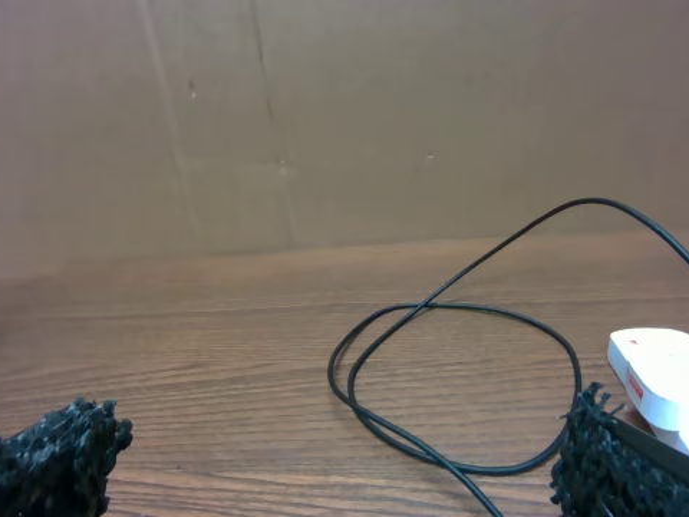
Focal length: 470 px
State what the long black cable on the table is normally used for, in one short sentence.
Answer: A cable like this is normally used to carry power or data between devices.
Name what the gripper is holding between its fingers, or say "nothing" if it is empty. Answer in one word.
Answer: Nothing
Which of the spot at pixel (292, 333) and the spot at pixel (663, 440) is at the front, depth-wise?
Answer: The spot at pixel (663, 440)
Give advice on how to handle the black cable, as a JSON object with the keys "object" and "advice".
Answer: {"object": "black cable", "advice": "Grip it gently and lift it slowly, without yanking it or bending it sharply."}
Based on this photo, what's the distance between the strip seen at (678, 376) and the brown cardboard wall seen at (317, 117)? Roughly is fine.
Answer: 46 cm
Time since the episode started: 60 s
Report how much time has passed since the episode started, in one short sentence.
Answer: 60 seconds have passed since the episode started.
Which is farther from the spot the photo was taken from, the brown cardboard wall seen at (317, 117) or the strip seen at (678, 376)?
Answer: The brown cardboard wall
